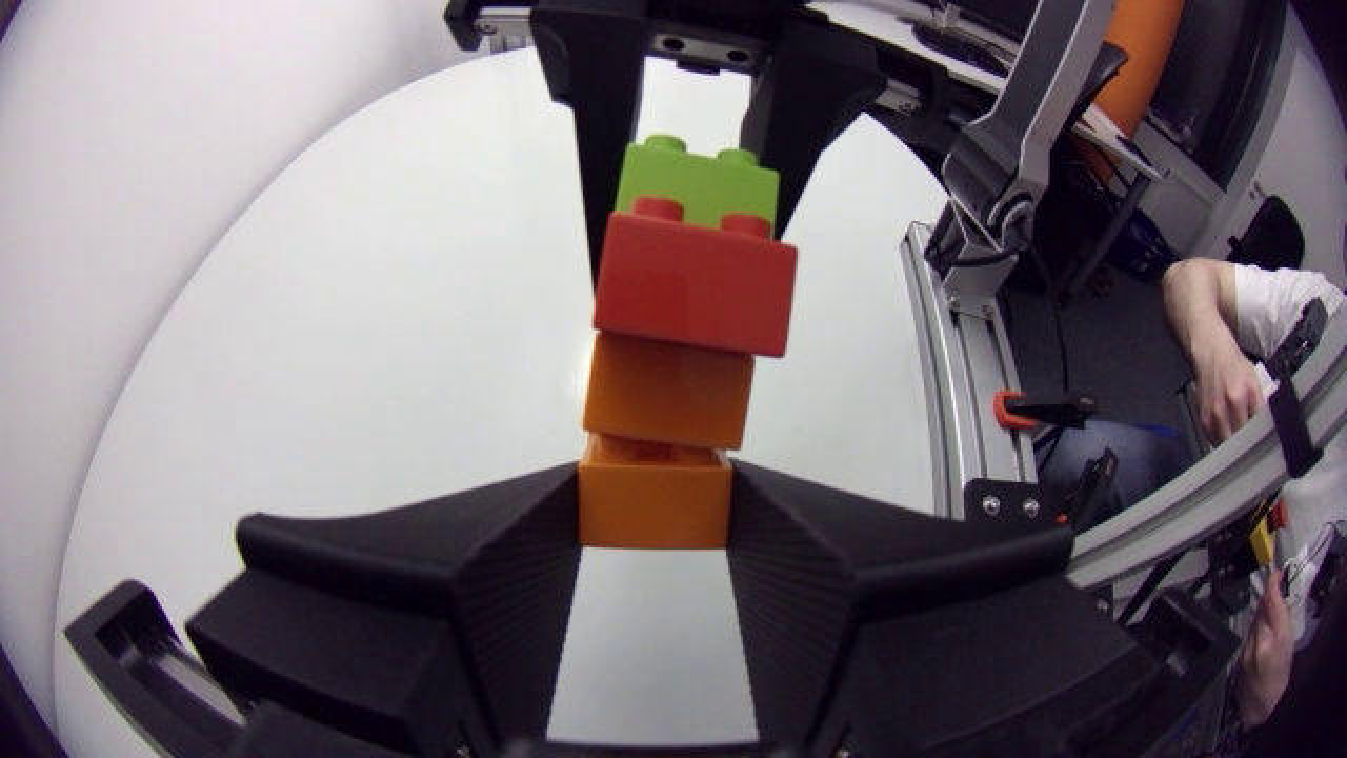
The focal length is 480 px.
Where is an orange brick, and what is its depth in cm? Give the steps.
Pixel: (670, 388)
Edge pixels: (591, 381), (745, 405)
Size in the image = sqrt((745 - 591)^2 + (405 - 381)^2) = 156 px
Physical size ≈ 3.0 cm
Distance = focal length * physical size / size in the image = 480 * 3.0 / 156 = 9.2 cm
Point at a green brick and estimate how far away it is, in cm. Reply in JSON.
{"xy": [722, 186], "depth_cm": 9.2}
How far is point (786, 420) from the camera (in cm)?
33.2
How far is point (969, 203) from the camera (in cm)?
31.0
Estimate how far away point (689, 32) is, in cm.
11.7
